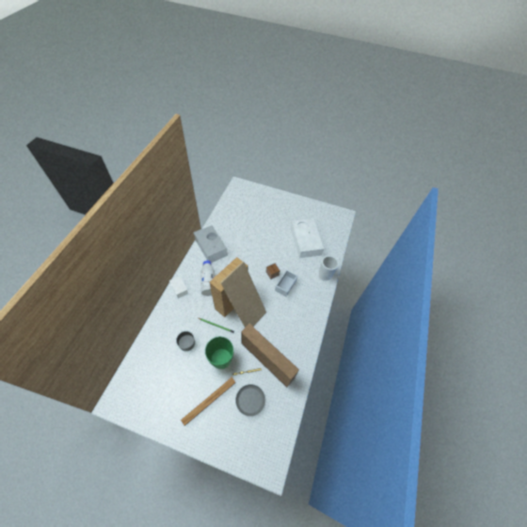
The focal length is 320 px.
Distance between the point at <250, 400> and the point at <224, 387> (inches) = 3.4
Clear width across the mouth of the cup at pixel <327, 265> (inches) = 2.1
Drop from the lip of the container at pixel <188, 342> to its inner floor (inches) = 1.3
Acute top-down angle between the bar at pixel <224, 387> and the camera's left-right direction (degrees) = 41
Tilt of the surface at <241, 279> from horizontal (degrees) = 65
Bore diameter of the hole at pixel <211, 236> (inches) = 1.5
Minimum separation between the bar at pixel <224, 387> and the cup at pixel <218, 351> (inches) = 1.3
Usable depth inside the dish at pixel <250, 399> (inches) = 0.4
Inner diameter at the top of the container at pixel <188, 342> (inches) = 2.1
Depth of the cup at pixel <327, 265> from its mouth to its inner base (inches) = 3.4
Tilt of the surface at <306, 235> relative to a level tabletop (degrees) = 1
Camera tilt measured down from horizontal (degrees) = 57
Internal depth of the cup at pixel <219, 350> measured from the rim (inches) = 3.5
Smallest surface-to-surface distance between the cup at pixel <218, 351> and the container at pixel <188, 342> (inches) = 2.3
